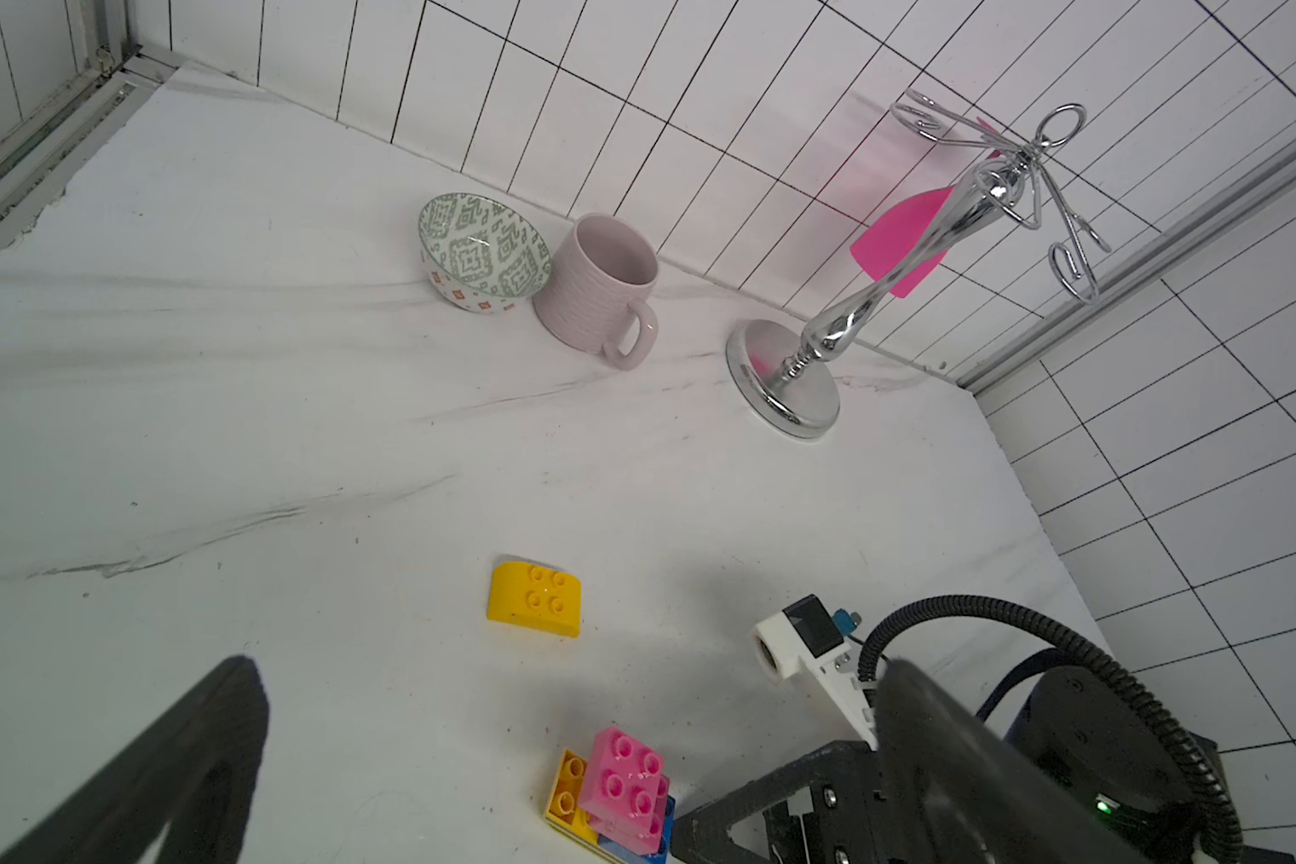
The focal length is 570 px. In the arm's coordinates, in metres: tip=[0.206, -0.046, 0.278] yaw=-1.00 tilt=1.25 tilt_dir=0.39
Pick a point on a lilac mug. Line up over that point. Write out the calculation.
Lilac mug: pixel (582, 290)
Where the gripper would land: (313, 840)
Error right in the image ≈ 0.112 m
Error up in the image ≈ 0.350 m
Image right, in the arm's axes = (cos(yaw), sin(yaw)) = (cos(-1.00), sin(-1.00)) = (0.540, -0.841)
Image up, in the arm's axes = (-sin(yaw), cos(yaw)) = (0.841, 0.540)
Move = error right × image right + error up × image up = 0.112 × (0.540, -0.841) + 0.350 × (0.841, 0.540) = (0.355, 0.095) m
Goal = tip + move = (0.206, -0.046) + (0.355, 0.095) = (0.561, 0.049) m
Distance to move = √(0.355² + 0.095²) = 0.367 m
Already lined up (within 0.02 m)? 0.367 ≥ 0.02, so no
